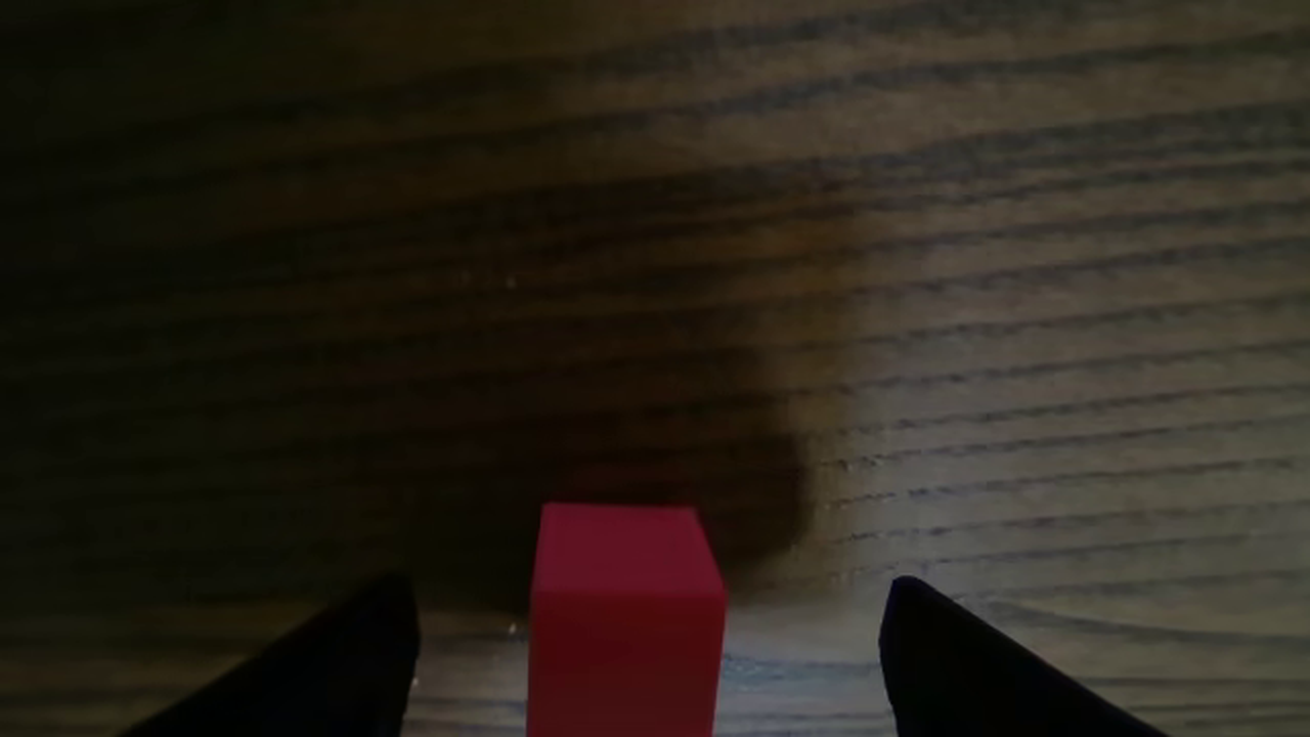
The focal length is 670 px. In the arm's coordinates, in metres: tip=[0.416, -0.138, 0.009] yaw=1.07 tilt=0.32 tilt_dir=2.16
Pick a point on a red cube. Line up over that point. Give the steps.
Red cube: pixel (629, 600)
Spot straight below the gripper: (642, 615)
Offset right in the image ≈ -0.003 m
Offset up in the image ≈ 0.011 m
Image right, in the arm's axes = (cos(yaw), sin(yaw)) = (cos(1.07), sin(1.07)) = (0.480, 0.877)
Image up, in the arm's axes = (-sin(yaw), cos(yaw)) = (-0.877, 0.480)
Move = offset right × image right + offset up × image up = -0.003 × (0.480, 0.877) + 0.011 × (-0.877, 0.480) = (-0.011, 0.003) m
New position = tip + move = (0.416, -0.138) + (-0.011, 0.003) = (0.405, -0.135) m
Distance to move = √((-0.011)² + 0.003²) = 0.011 m
Lined up before the move (within 0.02 m)? 0.011 < 0.02, so yes
